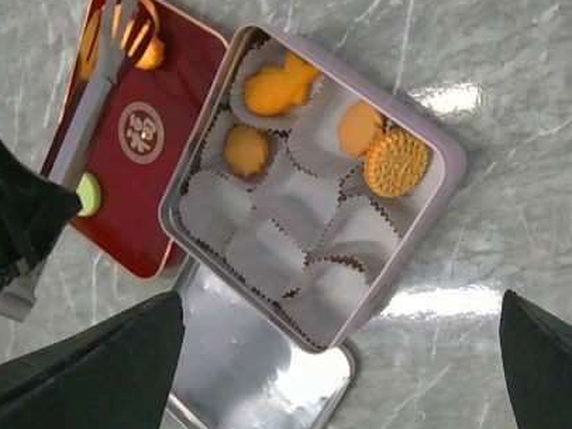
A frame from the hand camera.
<question>With a left-right mirroring error, which side of the gripper would the round orange cookie at (244, 143) show up on in the camera image, right or left?
[A] left
[B] right</question>
<answer>B</answer>
<question>Is 'go left' good advice for getting the gripper to the orange fish cookie at (276, 89), judging by the camera view?
[A] no
[B] yes</question>
<answer>B</answer>
<question>Is the part of the red tray at (151, 113) lost if only the left half of the frame is kept?
[A] yes
[B] no</question>
<answer>B</answer>
